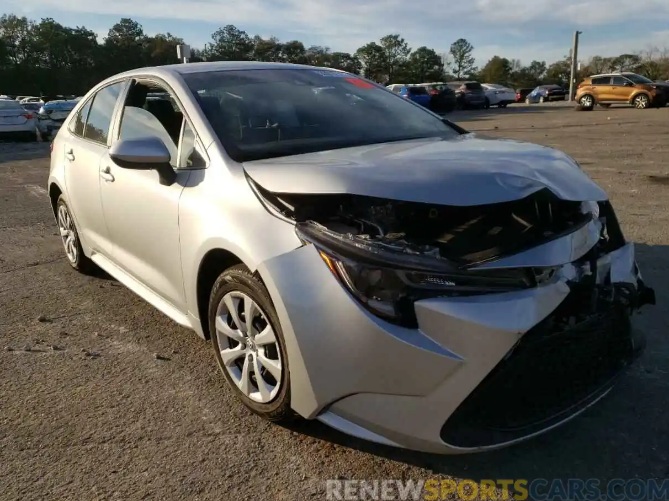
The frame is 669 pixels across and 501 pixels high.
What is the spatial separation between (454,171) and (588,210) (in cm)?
71

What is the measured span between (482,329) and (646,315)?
216cm

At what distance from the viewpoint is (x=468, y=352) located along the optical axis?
6.69 feet

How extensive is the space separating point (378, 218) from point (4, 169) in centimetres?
1317

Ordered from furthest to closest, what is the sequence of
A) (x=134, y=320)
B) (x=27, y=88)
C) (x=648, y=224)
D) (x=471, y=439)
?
1. (x=27, y=88)
2. (x=648, y=224)
3. (x=134, y=320)
4. (x=471, y=439)

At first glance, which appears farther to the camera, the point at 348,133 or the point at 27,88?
the point at 27,88

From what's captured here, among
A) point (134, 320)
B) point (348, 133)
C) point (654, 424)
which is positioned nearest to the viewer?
point (654, 424)

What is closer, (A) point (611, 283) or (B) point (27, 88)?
(A) point (611, 283)

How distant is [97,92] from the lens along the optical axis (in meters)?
4.59

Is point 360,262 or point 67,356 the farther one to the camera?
point 67,356

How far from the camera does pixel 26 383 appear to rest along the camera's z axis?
3182 millimetres

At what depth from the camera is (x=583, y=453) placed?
7.97 ft

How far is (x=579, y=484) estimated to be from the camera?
2.26 m

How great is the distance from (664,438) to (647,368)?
626mm

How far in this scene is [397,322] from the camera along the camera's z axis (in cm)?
208

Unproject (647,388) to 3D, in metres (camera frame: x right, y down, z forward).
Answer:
(1.51, 0.67, 2.87)

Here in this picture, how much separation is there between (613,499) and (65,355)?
2921 millimetres

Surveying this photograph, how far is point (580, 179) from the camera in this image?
258cm

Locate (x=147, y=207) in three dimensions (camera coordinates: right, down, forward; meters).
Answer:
(-1.03, -0.24, 3.30)

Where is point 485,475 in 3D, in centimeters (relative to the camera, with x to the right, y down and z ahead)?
(59, 89, 234)

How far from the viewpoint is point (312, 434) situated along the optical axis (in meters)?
2.63

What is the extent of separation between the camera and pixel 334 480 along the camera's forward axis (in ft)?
7.66

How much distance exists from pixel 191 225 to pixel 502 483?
1.78 meters
